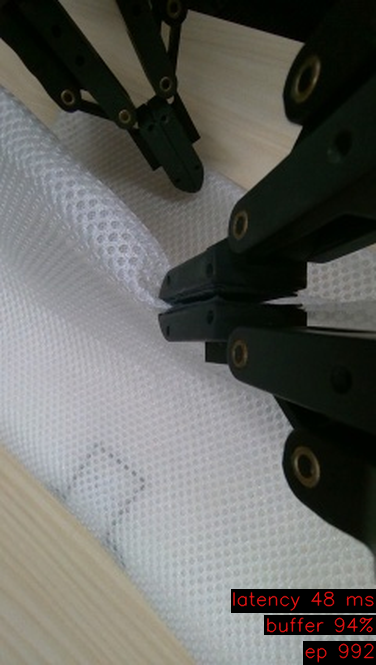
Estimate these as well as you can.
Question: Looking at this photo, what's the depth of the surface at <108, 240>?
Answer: About 10 centimeters.

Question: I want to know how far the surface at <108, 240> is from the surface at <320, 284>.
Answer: It's about 9 centimeters.

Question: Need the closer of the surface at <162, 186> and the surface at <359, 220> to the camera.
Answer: The closer one is the surface at <359, 220>.

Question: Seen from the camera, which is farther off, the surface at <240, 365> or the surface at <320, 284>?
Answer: The surface at <320, 284> is further away.

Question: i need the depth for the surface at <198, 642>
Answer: Its depth is about 16 centimeters.

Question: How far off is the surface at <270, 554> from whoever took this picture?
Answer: About 16 centimeters from the camera.

